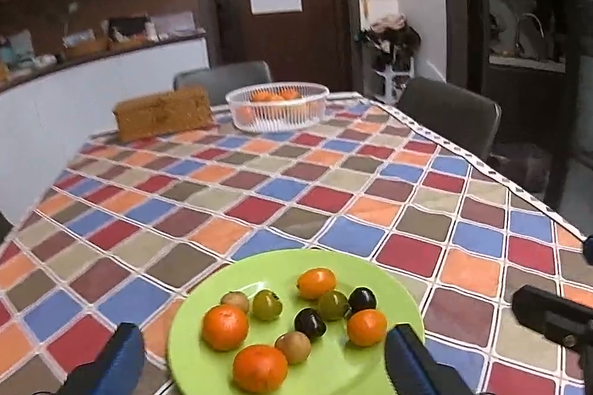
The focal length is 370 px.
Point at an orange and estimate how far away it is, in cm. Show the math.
Location: (260, 368)
Endpoints: (232, 369), (288, 369)
Span in pixels = 288 - 232 = 56 px
Actual span ≈ 4.1 cm
Distance = focal length · actual span / span in pixels = 370 · 4.1 / 56 = 27.1 cm
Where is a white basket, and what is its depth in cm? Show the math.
Location: (273, 115)
Endpoints: (229, 107), (325, 107)
Span in pixels = 325 - 229 = 96 px
Actual span ≈ 23.4 cm
Distance = focal length · actual span / span in pixels = 370 · 23.4 / 96 = 90.2 cm
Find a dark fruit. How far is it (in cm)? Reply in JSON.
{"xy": [310, 322], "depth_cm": 30.3}
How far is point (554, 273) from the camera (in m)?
0.340
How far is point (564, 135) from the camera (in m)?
1.092
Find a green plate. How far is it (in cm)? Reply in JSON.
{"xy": [340, 388], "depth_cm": 26.4}
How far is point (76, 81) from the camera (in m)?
1.691
